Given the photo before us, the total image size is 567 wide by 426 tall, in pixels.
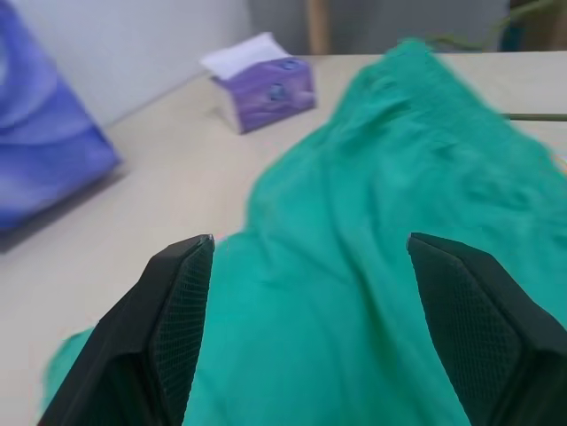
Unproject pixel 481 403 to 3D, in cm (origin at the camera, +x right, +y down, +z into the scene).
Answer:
(3.9, 3.8, 6.9)

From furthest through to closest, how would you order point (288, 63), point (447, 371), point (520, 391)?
point (288, 63) > point (447, 371) > point (520, 391)

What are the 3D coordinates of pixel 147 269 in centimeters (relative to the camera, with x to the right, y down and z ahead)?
(-3.0, 1.2, 7.7)

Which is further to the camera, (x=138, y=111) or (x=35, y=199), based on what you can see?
(x=138, y=111)

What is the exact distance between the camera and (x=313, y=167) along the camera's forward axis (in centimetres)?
23.3

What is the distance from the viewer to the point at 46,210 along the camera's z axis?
1.268 feet

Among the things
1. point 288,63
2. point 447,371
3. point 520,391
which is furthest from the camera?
point 288,63

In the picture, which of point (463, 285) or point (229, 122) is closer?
point (463, 285)

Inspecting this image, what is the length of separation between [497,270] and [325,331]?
0.353 feet

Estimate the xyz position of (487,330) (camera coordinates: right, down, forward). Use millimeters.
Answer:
(40, 23, 67)

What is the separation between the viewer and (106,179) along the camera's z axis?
0.42m

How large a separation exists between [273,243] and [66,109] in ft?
0.99

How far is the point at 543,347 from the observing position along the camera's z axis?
57 millimetres

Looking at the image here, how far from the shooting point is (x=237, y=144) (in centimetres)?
44.2

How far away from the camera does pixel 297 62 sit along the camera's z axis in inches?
18.19

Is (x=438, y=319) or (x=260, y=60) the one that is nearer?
(x=438, y=319)

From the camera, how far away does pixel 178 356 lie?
0.237 feet

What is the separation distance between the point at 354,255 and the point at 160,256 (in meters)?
0.13

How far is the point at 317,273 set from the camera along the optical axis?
0.629ft

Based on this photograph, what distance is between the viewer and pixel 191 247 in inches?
3.49

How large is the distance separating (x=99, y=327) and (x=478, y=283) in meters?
0.07

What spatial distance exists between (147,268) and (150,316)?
16mm

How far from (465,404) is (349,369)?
0.09 metres
